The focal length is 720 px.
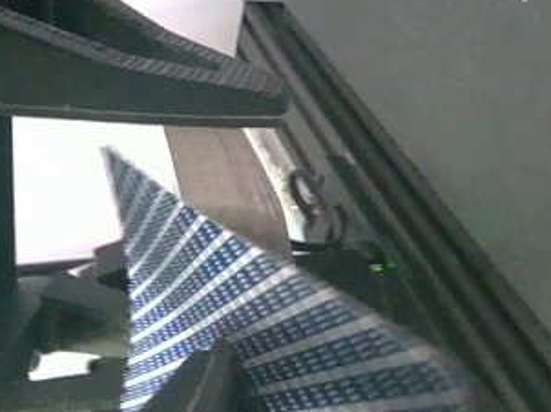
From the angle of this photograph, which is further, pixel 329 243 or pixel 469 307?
pixel 329 243

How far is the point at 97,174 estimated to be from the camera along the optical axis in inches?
25.85

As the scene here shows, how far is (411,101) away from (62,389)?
260mm

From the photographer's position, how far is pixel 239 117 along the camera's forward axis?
0.133m

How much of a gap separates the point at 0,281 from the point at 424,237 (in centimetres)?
22.6

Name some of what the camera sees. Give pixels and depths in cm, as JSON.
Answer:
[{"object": "card", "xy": [329, 407], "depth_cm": 8.6}]

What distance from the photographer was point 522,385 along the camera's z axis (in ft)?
0.989

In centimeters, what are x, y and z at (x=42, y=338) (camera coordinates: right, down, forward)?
(-6.0, 3.4, 19.0)

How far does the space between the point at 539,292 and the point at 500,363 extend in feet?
0.128

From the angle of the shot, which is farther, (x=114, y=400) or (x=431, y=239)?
(x=431, y=239)

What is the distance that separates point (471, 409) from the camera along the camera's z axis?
0.072 m

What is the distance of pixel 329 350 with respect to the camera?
0.087m

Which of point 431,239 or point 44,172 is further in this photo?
point 44,172

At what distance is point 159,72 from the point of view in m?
0.128

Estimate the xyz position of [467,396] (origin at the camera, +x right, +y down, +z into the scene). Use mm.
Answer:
(19, 19, 73)

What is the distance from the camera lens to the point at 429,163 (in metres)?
0.359

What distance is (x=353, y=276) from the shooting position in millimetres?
366

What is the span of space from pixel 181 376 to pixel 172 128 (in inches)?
2.29
